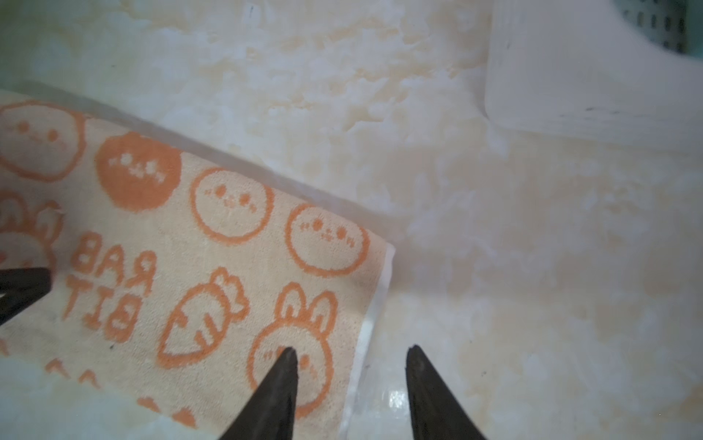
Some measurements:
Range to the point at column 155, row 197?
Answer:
I'd say 14.8 centimeters.
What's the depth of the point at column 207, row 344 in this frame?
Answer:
14.6 centimeters from the camera.
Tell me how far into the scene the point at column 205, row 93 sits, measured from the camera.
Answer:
16.7 centimeters.
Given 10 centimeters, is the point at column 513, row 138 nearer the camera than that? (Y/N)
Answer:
N
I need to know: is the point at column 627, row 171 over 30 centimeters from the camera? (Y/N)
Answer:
N
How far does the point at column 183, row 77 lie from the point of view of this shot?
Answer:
The depth is 16.7 centimeters.
